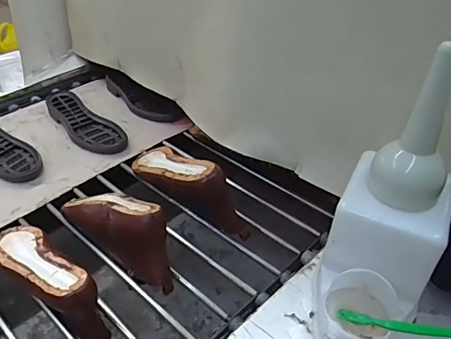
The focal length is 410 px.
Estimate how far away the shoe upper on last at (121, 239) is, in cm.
68.1
